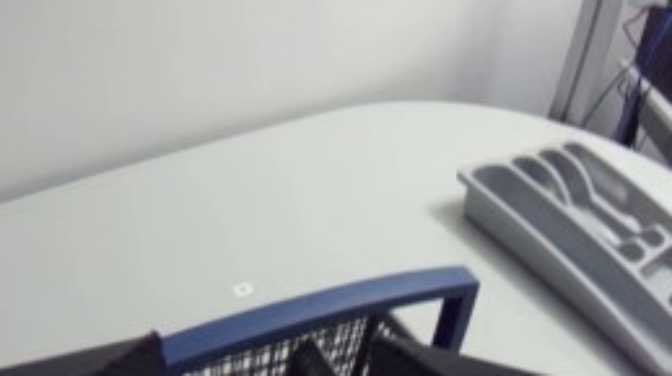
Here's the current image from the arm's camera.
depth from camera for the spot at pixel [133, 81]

approx. 69.1 centimeters

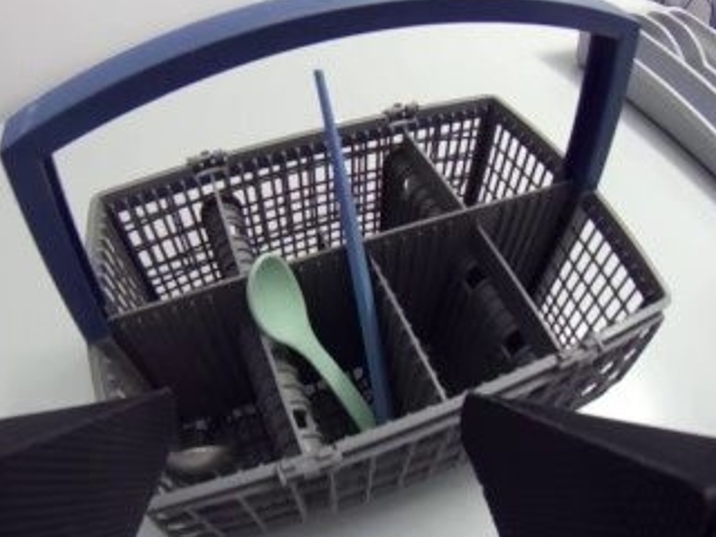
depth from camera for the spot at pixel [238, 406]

approx. 25.2 centimeters

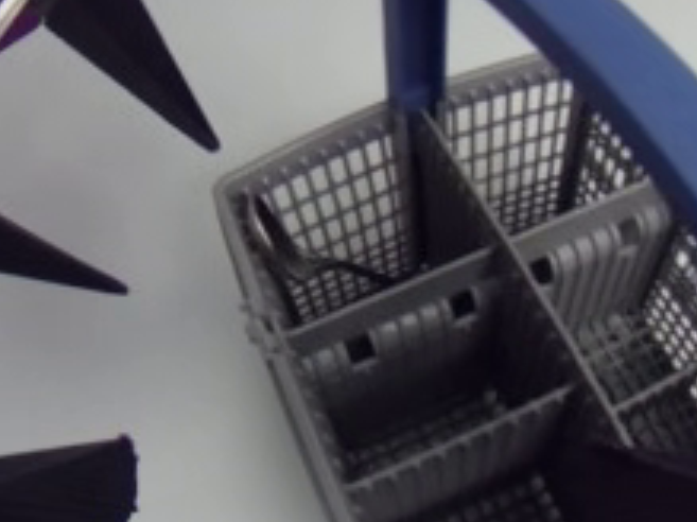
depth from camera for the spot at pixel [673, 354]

approx. 27.4 centimeters

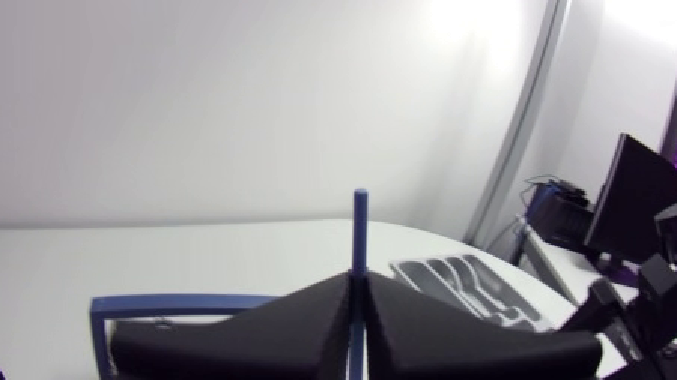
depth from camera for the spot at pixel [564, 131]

approx. 176.9 centimeters

